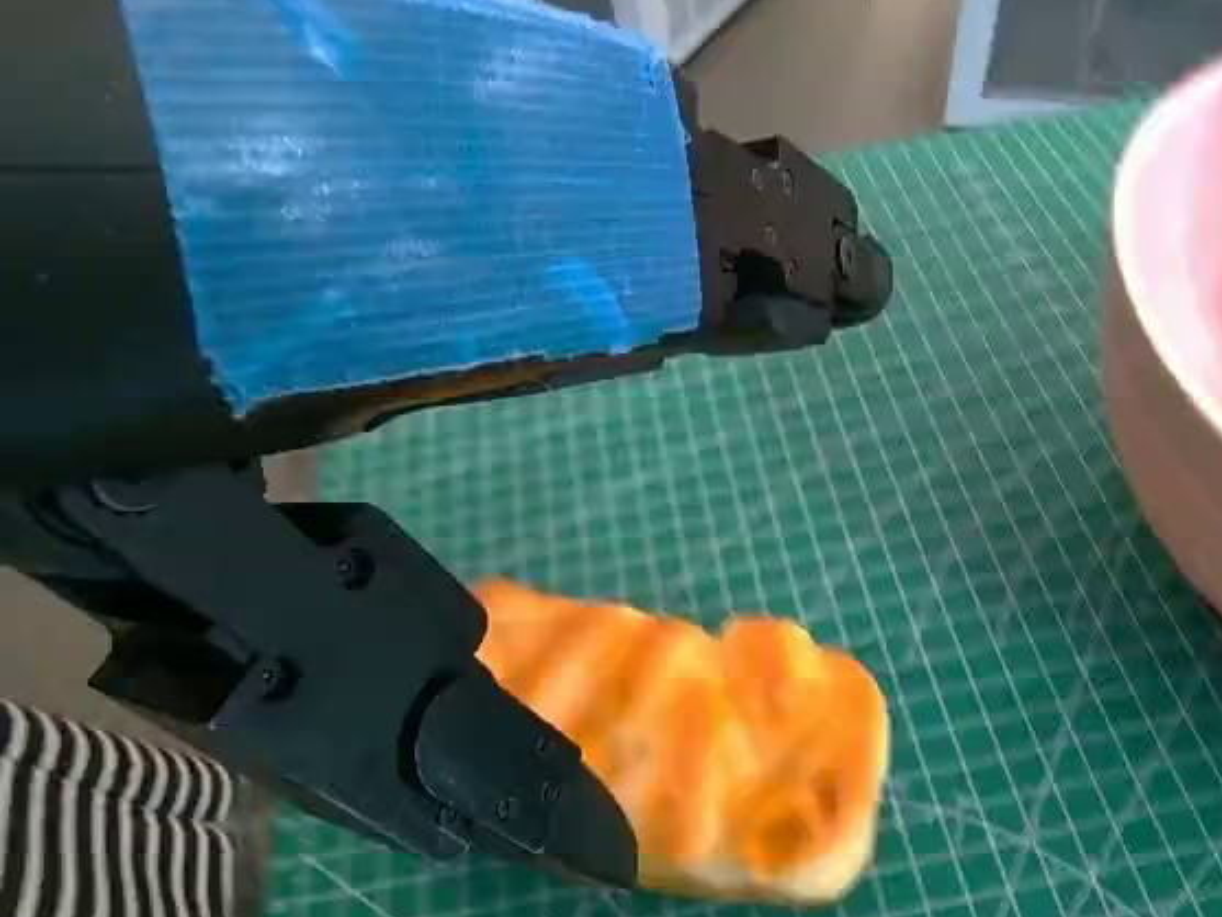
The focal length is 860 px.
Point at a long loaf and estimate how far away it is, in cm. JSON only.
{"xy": [703, 742], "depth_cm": 17.9}
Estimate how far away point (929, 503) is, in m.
0.26
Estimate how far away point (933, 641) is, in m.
0.23
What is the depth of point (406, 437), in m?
0.29
